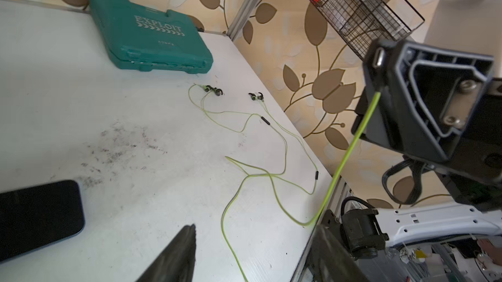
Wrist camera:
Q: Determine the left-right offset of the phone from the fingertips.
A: Roughly 0.262 m to the left for the phone.
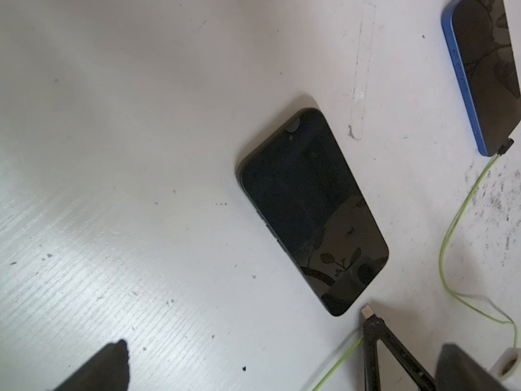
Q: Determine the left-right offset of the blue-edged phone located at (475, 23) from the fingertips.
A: Roughly 0.166 m to the right for the blue-edged phone.
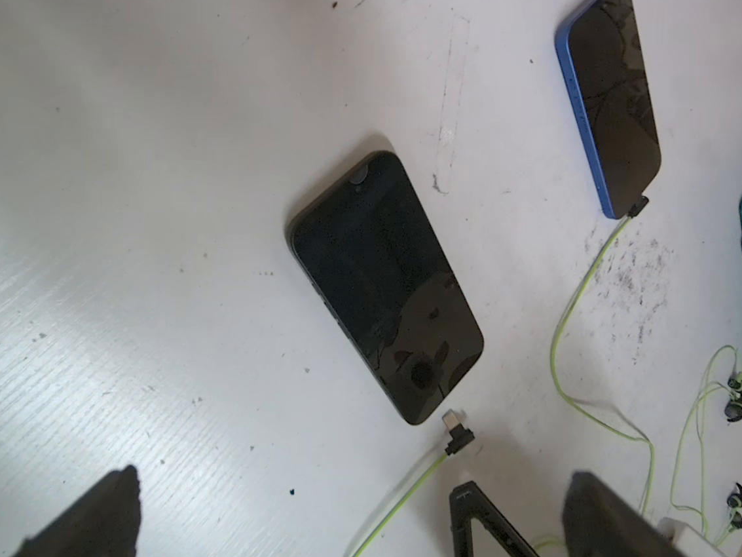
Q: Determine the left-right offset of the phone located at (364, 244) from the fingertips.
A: Roughly 0.007 m to the right for the phone located at (364, 244).
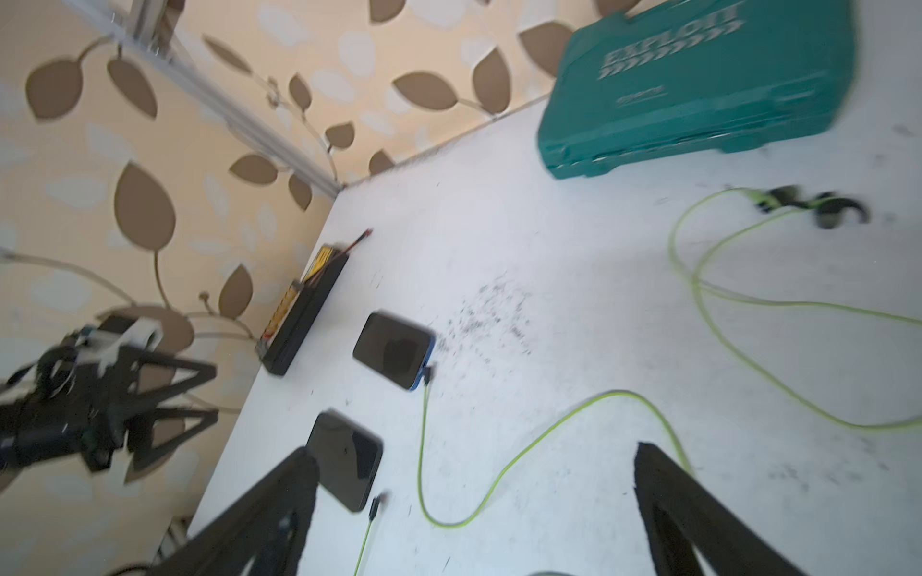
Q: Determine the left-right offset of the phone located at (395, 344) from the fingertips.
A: Roughly 0.103 m to the left for the phone located at (395, 344).
